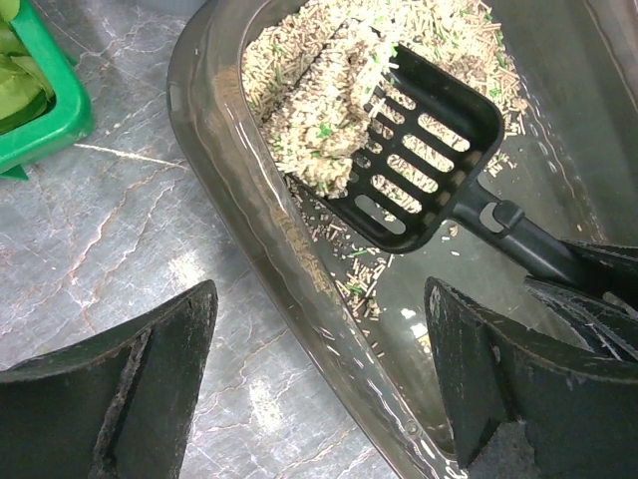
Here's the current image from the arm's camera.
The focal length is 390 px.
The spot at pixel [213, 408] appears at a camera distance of 27.1 centimeters.
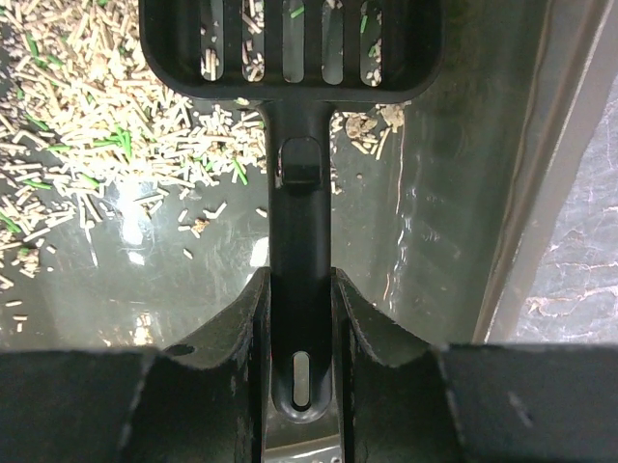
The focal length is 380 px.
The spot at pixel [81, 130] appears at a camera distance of 15.9 centimeters.
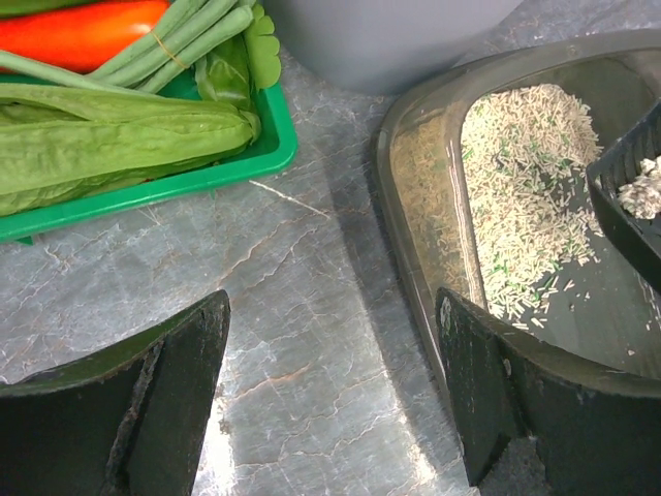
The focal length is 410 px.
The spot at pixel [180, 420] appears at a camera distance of 10.3 centimeters.
